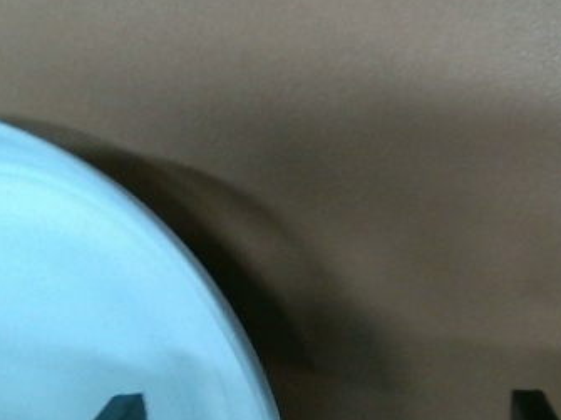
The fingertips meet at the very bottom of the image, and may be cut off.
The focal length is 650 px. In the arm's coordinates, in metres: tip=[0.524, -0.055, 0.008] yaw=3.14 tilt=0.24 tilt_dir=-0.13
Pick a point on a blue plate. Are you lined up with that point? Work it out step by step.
Blue plate: at (2, 305)
Spot straight below the gripper: (346, 382)
Offset right in the image ≈ -0.107 m
Offset up in the image ≈ 0.018 m
Image right, in the arm's axes = (cos(yaw), sin(yaw)) = (cos(3.14), sin(3.14)) = (-1.000, 0.002)
Image up, in the arm's axes = (-sin(yaw), cos(yaw)) = (-0.002, -1.000)
Move = offset right · image right + offset up · image up = -0.107 · (-1.000, 0.002) + 0.018 · (-0.002, -1.000) = (0.107, -0.018) m
Target = tip + move = (0.524, -0.055) + (0.107, -0.018) = (0.631, -0.073) m
Length of the move = √(0.107² + (-0.018)²) = 0.109 m
Lined up (within 0.02 m)? 0.109 ≥ 0.02, so no
